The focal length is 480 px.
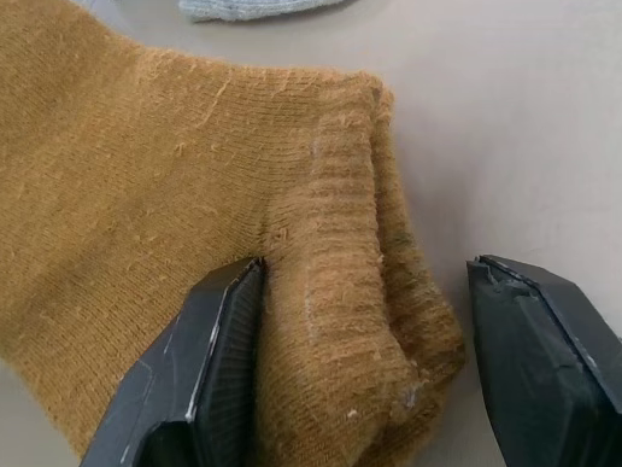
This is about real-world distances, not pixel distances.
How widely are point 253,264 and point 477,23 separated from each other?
0.09 metres

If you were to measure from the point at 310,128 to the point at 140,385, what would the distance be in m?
0.06

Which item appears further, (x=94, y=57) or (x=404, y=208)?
(x=94, y=57)

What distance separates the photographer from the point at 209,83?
113 millimetres

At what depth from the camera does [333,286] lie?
0.08 metres

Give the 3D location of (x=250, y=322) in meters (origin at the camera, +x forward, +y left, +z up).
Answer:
(0.080, 0.010, -0.015)

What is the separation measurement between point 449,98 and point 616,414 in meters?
0.08

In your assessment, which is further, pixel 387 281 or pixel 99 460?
pixel 387 281

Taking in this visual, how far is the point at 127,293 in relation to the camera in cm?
10.2

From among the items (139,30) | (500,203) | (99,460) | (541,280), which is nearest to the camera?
(99,460)

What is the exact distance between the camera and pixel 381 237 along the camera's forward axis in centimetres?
9.3

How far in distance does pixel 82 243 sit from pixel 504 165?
95 millimetres

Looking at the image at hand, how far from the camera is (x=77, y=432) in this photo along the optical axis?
0.09m

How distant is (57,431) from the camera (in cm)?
10.4

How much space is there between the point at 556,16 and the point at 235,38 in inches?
3.23

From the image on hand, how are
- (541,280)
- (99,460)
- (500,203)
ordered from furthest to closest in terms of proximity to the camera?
(500,203) > (541,280) > (99,460)

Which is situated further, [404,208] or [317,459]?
[404,208]

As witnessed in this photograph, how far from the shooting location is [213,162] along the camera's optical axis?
0.11 meters

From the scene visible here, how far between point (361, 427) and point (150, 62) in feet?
0.33

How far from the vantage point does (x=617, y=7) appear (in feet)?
0.38

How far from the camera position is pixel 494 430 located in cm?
8.0

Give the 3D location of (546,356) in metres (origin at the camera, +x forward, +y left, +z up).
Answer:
(0.064, -0.032, -0.017)

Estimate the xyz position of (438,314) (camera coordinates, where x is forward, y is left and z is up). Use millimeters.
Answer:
(85, -23, -14)
